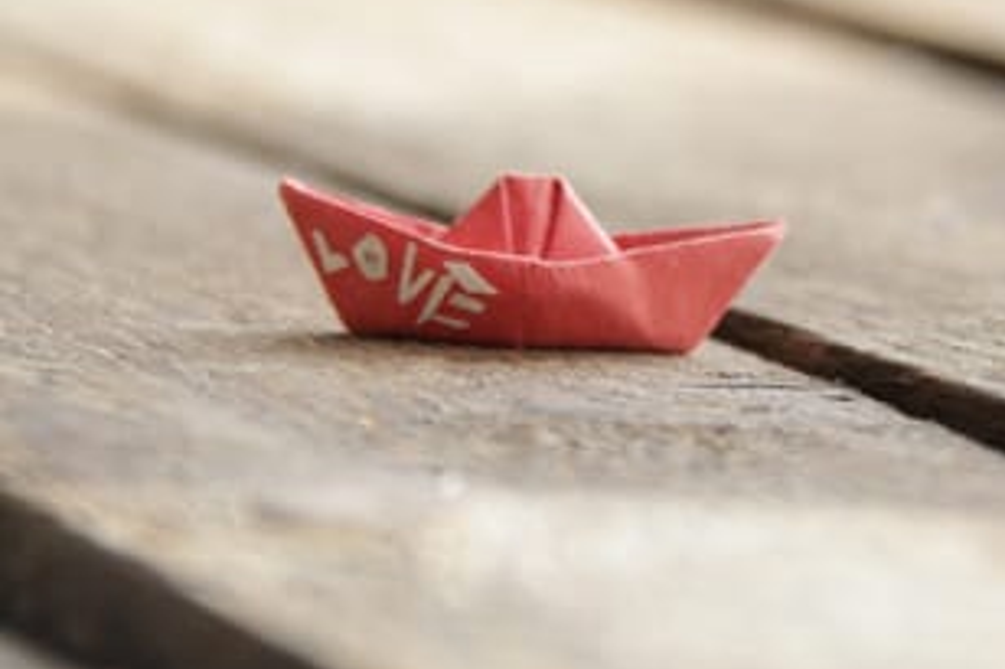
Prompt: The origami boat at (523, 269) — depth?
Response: approximately 55.3 cm

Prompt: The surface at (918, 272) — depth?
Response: approximately 59.8 cm

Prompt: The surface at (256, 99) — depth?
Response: approximately 69.3 cm

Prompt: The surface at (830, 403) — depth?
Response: approximately 54.2 cm

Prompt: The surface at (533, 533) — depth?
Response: approximately 49.5 cm

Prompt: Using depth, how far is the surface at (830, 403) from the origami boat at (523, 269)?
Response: approximately 3.9 cm

